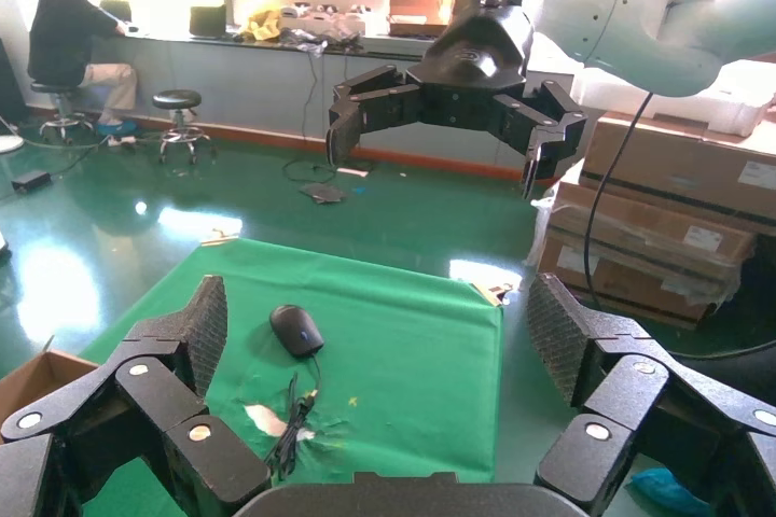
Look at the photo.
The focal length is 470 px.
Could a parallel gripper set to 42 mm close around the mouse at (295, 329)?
no
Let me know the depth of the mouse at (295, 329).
about 27.4 in
